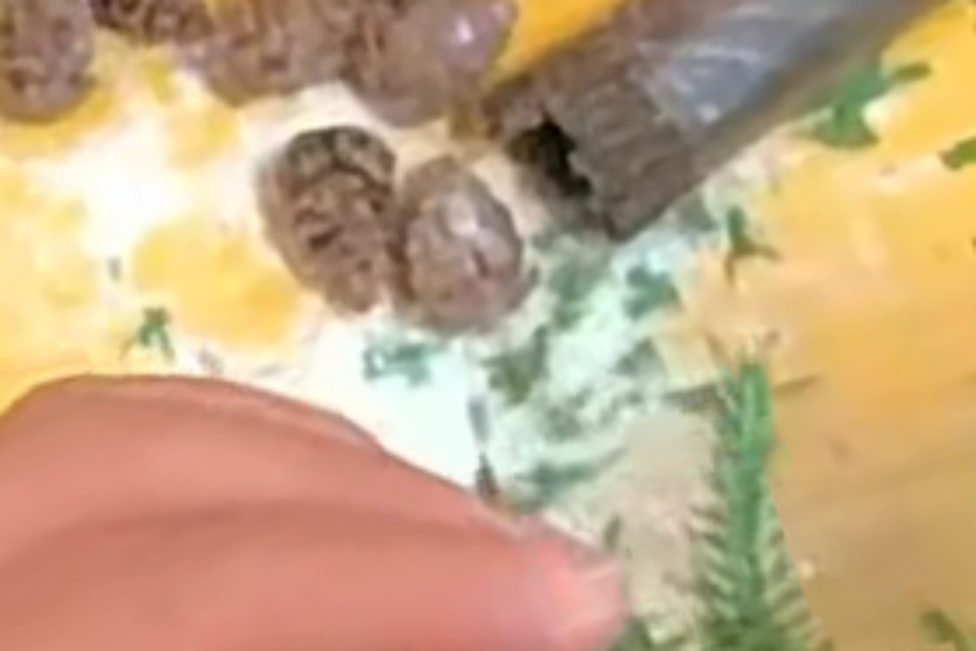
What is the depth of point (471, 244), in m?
0.416
